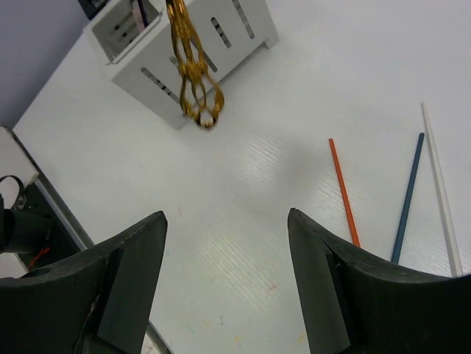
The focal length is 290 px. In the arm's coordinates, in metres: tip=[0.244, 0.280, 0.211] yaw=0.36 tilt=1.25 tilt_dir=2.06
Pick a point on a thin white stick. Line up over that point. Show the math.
Thin white stick: pixel (452, 246)
Going straight down, the gripper lands at: (298, 251)
Error right in the image ~ 0.137 m
Error up in the image ~ -0.002 m
Image right, in the arm's axes = (cos(yaw), sin(yaw)) = (cos(0.36), sin(0.36)) = (0.936, 0.352)
Image up, in the arm's axes = (-sin(yaw), cos(yaw)) = (-0.352, 0.936)
Move = error right * image right + error up * image up = 0.137 * (0.936, 0.352) + (-0.002) * (-0.352, 0.936) = (0.129, 0.046) m
Goal = tip + move = (0.244, 0.280) + (0.129, 0.046) = (0.373, 0.326) m
Length of the move = sqrt(0.129**2 + 0.046**2) = 0.137 m
Lined up before moving (within 0.02 m)? 0.137 >= 0.02, so no
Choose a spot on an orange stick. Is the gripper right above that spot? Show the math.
Orange stick: pixel (350, 219)
Going straight down, the gripper lands at: (298, 251)
Error right in the image ~ 0.056 m
Error up in the image ~ 0.029 m
Image right, in the arm's axes = (cos(yaw), sin(yaw)) = (cos(0.36), sin(0.36)) = (0.936, 0.352)
Image up, in the arm's axes = (-sin(yaw), cos(yaw)) = (-0.352, 0.936)
Move = error right * image right + error up * image up = 0.056 * (0.936, 0.352) + 0.029 * (-0.352, 0.936) = (0.042, 0.047) m
Goal = tip + move = (0.244, 0.280) + (0.042, 0.047) = (0.286, 0.327) m
Length of the move = sqrt(0.042**2 + 0.047**2) = 0.063 m
Lined up (within 0.02 m)? 0.063 >= 0.02, so no
